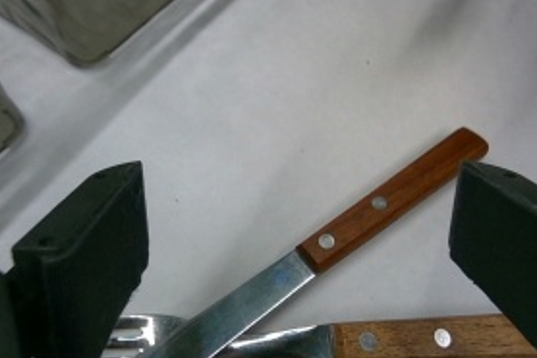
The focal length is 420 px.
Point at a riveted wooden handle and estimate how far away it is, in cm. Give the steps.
Location: (393, 198)
Edge pixels: (383, 183), (403, 212)
Size in pixels = √((403 − 383)² + (212 − 183)²) = 35 px
Physical size ≈ 1.3 cm
Depth = focal length × physical size ÷ size in pixels = 420 × 1.3 ÷ 35 = 15.6 cm
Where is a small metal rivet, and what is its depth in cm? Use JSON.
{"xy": [441, 333], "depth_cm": 14.3}
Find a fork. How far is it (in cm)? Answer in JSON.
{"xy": [481, 337], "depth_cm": 14.4}
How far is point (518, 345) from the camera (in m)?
0.144
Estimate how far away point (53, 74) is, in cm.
18.9
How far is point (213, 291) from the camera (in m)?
0.152
